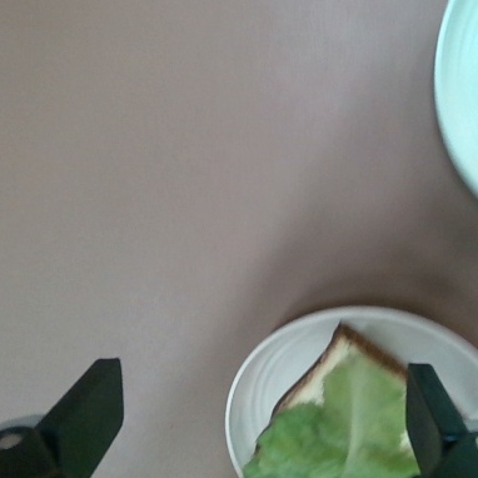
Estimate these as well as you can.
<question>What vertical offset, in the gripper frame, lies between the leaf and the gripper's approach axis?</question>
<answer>Just 4.6 inches down.</answer>
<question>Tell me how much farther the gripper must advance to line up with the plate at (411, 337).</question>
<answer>Roughly 6.0 inches ahead of the tips.</answer>
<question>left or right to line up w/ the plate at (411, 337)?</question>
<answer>From what I can see, right.</answer>
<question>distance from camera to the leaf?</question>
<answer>Maybe 12.1 inches.</answer>
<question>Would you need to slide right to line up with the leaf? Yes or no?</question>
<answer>Yes.</answer>
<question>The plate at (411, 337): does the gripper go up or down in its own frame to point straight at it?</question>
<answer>Move down.</answer>
